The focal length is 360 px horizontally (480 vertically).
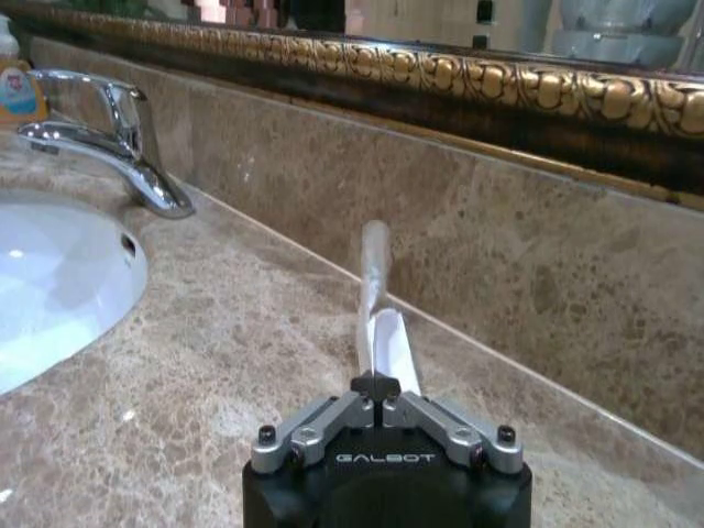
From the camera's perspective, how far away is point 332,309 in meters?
0.342

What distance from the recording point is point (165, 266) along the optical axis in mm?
377

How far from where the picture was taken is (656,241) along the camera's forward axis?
9.13 inches

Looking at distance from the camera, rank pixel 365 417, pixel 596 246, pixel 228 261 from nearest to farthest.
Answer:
pixel 365 417 < pixel 596 246 < pixel 228 261

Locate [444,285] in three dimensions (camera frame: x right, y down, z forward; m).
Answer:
(0.082, 0.008, 0.330)

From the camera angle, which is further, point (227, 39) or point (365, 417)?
point (227, 39)

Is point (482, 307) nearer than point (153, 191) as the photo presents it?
Yes

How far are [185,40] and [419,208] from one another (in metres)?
0.374

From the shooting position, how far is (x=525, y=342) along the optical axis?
0.972ft

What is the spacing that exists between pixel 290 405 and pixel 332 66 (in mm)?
239

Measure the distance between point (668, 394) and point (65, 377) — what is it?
41.5cm

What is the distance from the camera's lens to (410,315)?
0.347 m

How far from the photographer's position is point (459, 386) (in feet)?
0.914

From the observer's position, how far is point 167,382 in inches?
9.92

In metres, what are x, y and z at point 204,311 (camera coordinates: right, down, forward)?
(-0.136, 0.026, 0.321)

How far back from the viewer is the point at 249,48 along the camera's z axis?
1.334 ft

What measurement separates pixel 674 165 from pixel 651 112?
0.030m

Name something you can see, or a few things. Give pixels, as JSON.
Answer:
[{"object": "white tube", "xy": [374, 298]}]
